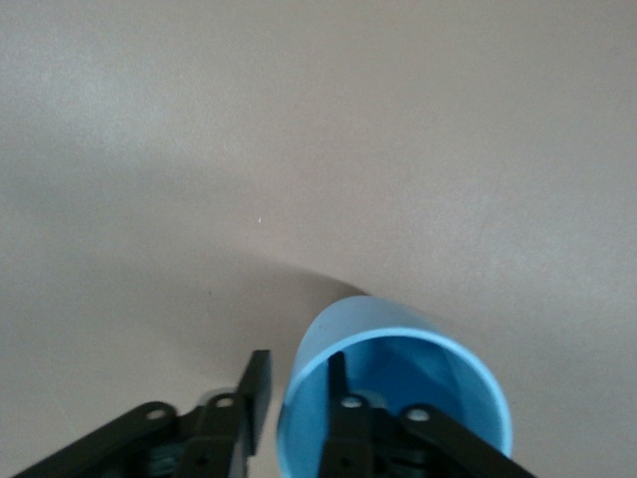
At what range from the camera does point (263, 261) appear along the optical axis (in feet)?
0.718

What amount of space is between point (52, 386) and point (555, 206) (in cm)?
30.9

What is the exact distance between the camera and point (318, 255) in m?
0.219

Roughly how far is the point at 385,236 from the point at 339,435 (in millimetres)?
133

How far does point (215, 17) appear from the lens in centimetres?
20.8

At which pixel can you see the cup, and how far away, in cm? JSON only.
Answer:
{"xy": [398, 358], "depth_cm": 21.0}

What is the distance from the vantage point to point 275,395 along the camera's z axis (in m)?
0.225

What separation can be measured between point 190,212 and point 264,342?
85 mm

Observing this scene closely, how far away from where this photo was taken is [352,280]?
22.0 centimetres

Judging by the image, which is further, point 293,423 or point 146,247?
point 146,247

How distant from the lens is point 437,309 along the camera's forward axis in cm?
22.2

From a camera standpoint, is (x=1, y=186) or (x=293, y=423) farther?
(x=1, y=186)

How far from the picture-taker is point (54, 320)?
0.220 meters

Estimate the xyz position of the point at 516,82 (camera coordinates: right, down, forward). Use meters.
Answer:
(0.108, -0.089, 0.212)

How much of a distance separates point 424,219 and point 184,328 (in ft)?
0.494

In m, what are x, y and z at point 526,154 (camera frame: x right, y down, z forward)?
(0.115, -0.050, 0.216)

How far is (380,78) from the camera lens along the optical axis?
0.212 meters
